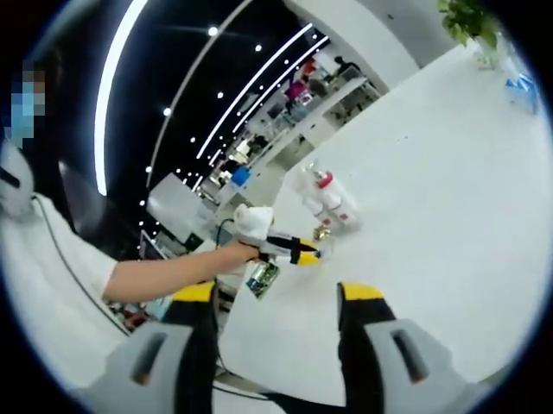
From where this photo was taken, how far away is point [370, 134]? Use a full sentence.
The scene depth at point [370, 134] is 0.61 m.

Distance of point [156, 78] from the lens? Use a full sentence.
From the viewpoint of this photo, point [156, 78] is 1.70 m away.

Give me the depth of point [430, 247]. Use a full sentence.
From where the picture was taken, point [430, 247] is about 0.20 m away.

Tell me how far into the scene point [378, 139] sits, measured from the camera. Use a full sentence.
As far as I can tell, point [378, 139] is 0.54 m from the camera.

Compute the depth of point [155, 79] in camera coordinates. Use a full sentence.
From the viewpoint of this photo, point [155, 79] is 1.70 m away.

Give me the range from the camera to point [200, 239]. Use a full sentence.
As far as I can tell, point [200, 239] is 4.30 m from the camera.

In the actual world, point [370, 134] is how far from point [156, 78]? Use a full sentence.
The 3D distance between point [370, 134] and point [156, 78] comes to 2.89 m.

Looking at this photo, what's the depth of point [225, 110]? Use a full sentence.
Along the camera's viewing axis, point [225, 110] is 4.62 m out.

